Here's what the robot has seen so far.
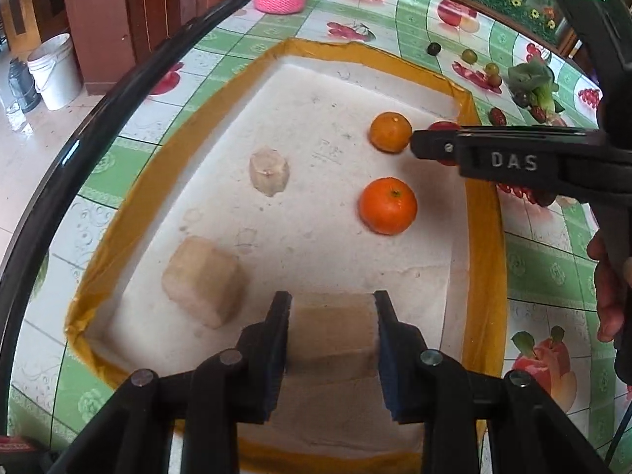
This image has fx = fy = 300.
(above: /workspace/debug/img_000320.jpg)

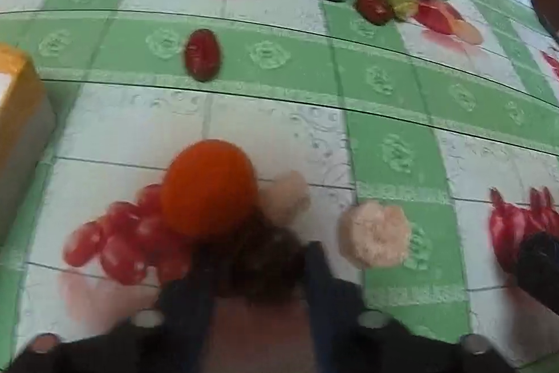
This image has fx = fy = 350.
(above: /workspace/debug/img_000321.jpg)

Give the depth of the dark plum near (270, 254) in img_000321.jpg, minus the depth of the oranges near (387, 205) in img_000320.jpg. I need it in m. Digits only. -0.059
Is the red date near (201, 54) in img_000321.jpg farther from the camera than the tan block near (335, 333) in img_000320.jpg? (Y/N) Y
